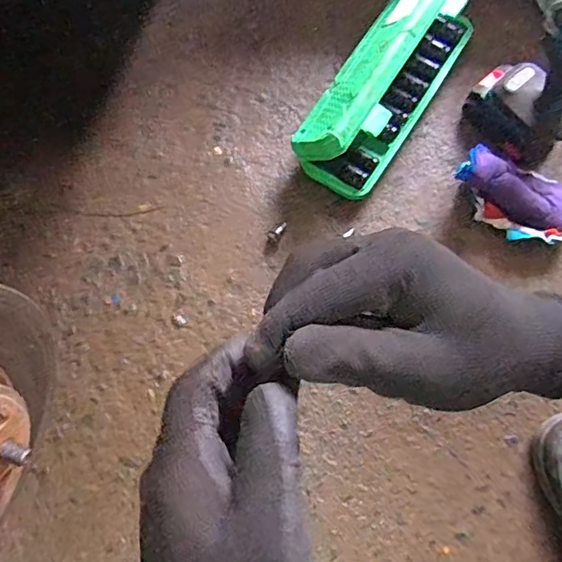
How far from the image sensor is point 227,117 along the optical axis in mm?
685

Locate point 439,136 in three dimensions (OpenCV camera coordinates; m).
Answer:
(0.200, -0.183, 0.660)

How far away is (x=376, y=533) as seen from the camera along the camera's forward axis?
0.567m

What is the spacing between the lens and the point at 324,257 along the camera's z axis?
24.9cm

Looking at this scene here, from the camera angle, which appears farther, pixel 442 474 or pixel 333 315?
pixel 442 474

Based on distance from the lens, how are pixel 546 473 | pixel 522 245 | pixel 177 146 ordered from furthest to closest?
pixel 177 146 → pixel 522 245 → pixel 546 473

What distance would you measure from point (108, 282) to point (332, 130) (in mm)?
320

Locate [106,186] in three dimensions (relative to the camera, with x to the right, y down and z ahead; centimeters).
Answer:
(-22.2, -12.0, 67.3)

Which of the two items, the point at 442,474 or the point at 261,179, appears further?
the point at 261,179

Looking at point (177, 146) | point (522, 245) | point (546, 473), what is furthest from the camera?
point (177, 146)

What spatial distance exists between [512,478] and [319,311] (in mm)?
459

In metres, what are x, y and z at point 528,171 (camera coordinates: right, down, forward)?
(0.301, -0.134, 0.636)

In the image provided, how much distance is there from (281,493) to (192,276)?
461mm

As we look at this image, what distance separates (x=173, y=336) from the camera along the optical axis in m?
0.632

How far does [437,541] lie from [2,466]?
43.7 centimetres

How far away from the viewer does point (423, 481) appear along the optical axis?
1.879 feet

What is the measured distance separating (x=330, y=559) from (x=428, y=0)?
61.8 cm

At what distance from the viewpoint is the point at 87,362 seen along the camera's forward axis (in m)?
0.625

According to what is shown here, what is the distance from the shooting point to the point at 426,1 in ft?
1.915

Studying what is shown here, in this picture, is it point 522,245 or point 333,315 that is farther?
point 522,245

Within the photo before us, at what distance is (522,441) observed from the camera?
57.6 cm

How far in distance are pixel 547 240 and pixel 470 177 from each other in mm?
116

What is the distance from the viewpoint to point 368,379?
0.225 m
